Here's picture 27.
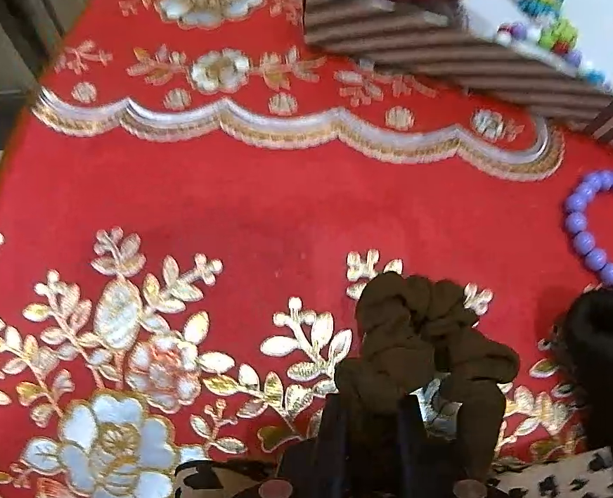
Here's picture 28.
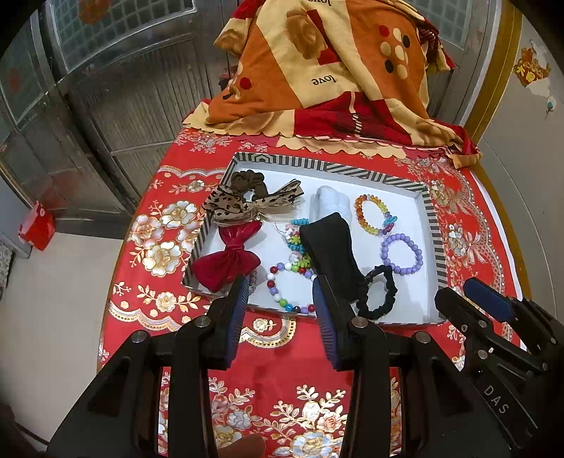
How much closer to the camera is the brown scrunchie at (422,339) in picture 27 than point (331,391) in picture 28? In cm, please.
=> 6.2
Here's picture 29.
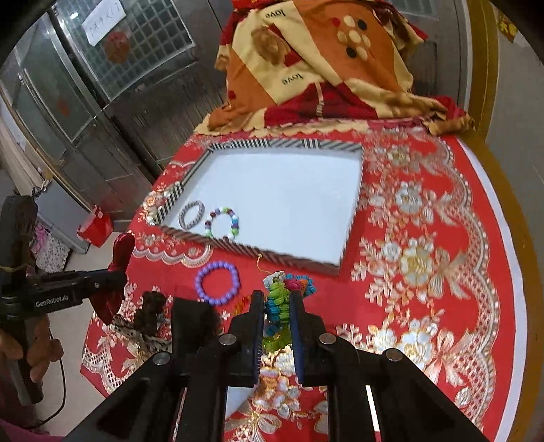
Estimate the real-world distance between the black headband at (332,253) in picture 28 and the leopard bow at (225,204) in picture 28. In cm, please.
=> 14.2
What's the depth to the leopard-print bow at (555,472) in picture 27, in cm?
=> 11.5
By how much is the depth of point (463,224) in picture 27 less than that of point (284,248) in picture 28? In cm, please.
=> 11.8
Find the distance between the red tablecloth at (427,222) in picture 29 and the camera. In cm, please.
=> 24.9
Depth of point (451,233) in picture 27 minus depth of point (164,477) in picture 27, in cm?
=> 3.1
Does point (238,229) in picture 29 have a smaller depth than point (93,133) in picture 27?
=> no
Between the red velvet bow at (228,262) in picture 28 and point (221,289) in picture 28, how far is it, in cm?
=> 3.4
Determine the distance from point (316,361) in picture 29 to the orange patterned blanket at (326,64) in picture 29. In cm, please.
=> 58.7
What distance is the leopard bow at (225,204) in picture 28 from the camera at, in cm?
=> 26.4
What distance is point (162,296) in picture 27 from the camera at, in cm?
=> 15.8
